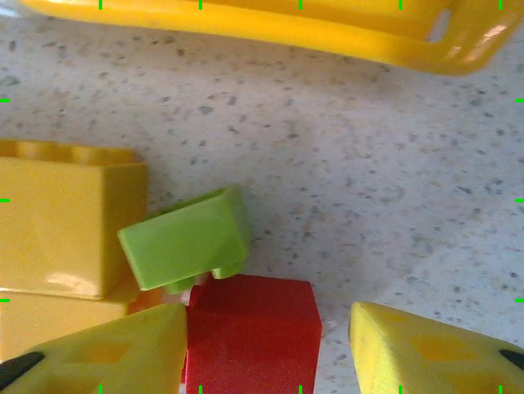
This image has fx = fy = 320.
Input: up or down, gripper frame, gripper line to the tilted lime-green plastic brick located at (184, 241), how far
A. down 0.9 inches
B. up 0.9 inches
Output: B.
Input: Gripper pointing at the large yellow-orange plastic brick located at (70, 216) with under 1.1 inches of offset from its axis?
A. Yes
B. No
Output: B.
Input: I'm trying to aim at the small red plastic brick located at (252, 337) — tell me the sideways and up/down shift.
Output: Left 0.2 inches, down 0.2 inches.
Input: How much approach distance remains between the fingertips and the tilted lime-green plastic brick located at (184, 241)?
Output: 0.2 inches.
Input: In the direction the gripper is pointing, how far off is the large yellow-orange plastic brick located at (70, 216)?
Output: 0.3 inches.
